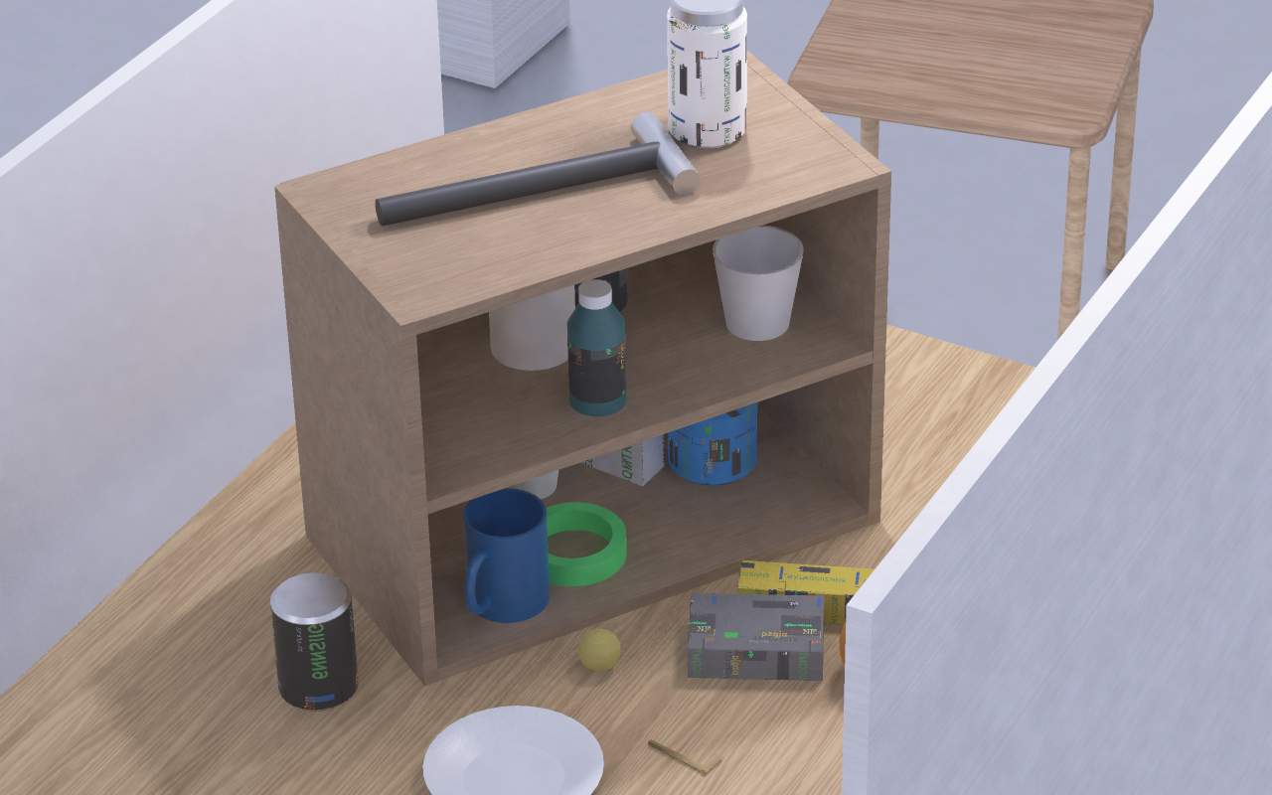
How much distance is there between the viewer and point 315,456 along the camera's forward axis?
328.9cm

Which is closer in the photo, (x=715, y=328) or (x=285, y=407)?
(x=715, y=328)

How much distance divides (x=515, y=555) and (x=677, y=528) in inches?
8.77

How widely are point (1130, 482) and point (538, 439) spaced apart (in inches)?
22.36

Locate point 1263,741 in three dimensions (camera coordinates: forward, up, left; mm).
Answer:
(3627, -362, -660)

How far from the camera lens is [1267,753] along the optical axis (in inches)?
144.06

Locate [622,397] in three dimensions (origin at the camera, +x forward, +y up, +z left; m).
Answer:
(3.193, 0.000, 0.012)

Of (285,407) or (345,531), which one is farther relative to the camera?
(285,407)

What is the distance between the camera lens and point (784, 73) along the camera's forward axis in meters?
5.618

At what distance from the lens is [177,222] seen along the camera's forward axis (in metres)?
3.428

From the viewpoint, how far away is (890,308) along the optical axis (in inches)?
198.89

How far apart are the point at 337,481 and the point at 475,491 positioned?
0.198m

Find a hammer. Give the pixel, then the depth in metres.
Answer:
(552, 177), 3.127 metres

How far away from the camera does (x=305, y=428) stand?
10.796 feet

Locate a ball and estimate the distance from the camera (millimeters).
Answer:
[599, 649], 3190 millimeters

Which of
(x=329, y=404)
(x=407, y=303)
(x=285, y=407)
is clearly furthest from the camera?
(x=285, y=407)

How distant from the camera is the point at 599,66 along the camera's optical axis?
5.646 metres

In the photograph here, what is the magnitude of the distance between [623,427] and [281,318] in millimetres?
618

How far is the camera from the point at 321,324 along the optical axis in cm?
315.6
